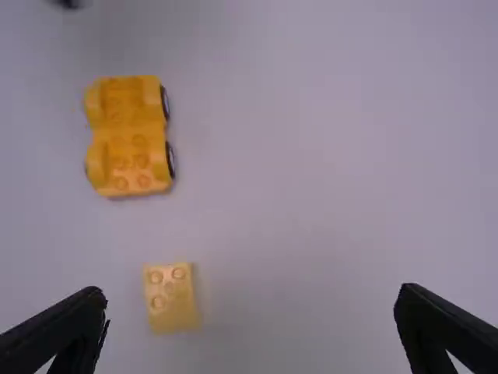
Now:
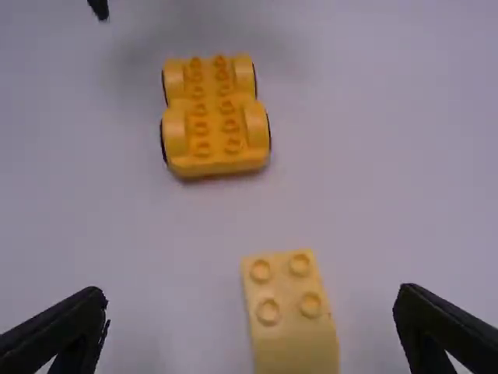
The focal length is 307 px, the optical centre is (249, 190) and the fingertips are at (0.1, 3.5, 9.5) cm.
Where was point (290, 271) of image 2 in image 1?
[173, 277]
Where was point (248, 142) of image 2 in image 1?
[154, 176]
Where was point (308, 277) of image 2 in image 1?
[183, 281]
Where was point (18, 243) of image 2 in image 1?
out of view
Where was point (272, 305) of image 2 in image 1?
[161, 298]
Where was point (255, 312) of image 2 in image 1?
[150, 301]
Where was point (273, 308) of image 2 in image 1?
[161, 299]
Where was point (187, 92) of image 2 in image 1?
[106, 120]
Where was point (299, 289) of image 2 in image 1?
[177, 288]
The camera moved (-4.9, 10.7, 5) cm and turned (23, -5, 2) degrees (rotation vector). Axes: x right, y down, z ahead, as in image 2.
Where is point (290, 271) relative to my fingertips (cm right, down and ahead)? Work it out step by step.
Match in image 1: (173, 277)
Lens distortion: small
Corrected for the turn = (173, 277) rotated by (-23, 5, -2) degrees = (193, 436)
Shift in y = 436 - 271 = 165 px
Pixels from centre = 436 - 190 = 246 px
Depth = (focal length * move down - pixels from centre * move ahead) / shift = (307 * 10.7 - 246 * 5) / 165 = (3284.9 - 1230) / 165 = 2054.9 / 165 = 12.5 cm
Right of the camera = (x - centre x) * depth / focal length = (290 - 249) * 12.5 / 307 = 1.7 cm
Down from the camera = (y - centre y) * depth / focal length = (271 - 190) * 12.5 / 307 = 3.3 cm
From the fingertips = (right, down, depth) - fingertips = (1.7, 3.3, 12.5) - (0.1, 3.5, 9.5) = (1.6, -0.2, 3.0) cm
Between the fingers? no
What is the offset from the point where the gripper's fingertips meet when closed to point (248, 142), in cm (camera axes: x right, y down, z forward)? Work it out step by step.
Match in image 1: (154, 176)
Lens distortion: small
Corrected for the turn = (154, 176) rotated by (-23, 5, -2) degrees = (179, 306)
Shift in y = 306 - 142 = 164 px
Pixels from centre = 306 - 190 = 116 px
Depth = (focal length * move down - pixels from centre * move ahead) / shift = (307 * 10.7 - 116 * 5) / 164 = (3284.9 - 580) / 164 = 2704.9 / 164 = 16.5 cm
Right of the camera = (x - centre x) * depth / focal length = (248 - 249) * 16.5 / 307 = -0.1 cm
Down from the camera = (y - centre y) * depth / focal length = (142 - 190) * 16.5 / 307 = -2.6 cm
From the fingertips = (right, down, depth) - fingertips = (-0.1, -2.6, 16.5) - (0.1, 3.5, 9.5) = (-0.2, -6.1, 7.0) cm
Between the fingers? no
